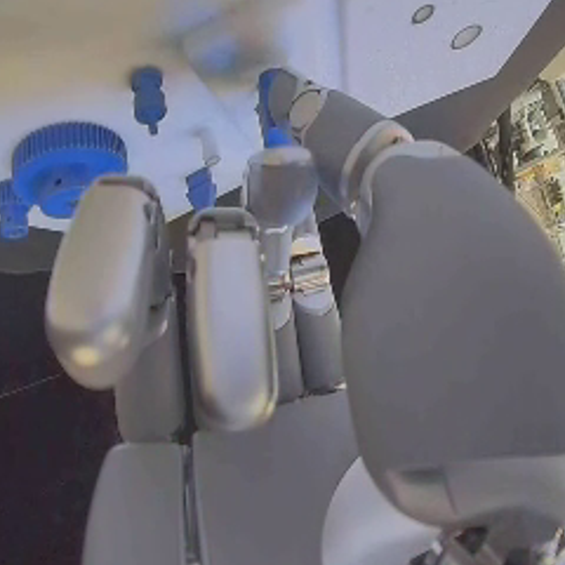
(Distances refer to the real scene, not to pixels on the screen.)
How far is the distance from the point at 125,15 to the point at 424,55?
162mm

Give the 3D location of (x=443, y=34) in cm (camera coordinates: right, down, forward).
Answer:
(8.7, -11.1, 13.7)

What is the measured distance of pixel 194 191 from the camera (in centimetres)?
22.1

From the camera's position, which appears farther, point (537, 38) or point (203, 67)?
point (537, 38)

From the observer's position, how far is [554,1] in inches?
5.21

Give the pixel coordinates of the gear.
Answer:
[57, 161]

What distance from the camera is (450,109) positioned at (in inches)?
11.05

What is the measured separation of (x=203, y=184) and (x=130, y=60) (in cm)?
11.6

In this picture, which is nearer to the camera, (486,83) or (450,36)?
(450,36)

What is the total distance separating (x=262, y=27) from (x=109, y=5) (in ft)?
0.192

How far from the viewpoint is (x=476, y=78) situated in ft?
0.717

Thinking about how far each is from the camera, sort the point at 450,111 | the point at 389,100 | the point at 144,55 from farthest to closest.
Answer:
the point at 450,111, the point at 389,100, the point at 144,55

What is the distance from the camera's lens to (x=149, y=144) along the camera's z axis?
0.552 feet

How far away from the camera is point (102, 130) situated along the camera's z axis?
136 millimetres

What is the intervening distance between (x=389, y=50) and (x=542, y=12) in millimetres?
149

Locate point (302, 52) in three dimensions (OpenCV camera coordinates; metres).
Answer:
(0.006, -0.085, 0.131)

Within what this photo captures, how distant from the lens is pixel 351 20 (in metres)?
0.115

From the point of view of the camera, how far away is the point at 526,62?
22.2 cm
